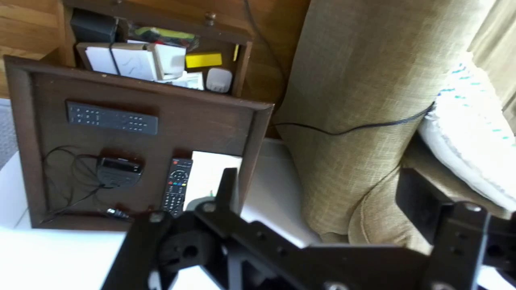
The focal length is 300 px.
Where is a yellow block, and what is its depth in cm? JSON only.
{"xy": [199, 59], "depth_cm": 69.1}
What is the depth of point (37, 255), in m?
0.657
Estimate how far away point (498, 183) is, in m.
0.725
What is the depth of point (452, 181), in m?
0.780
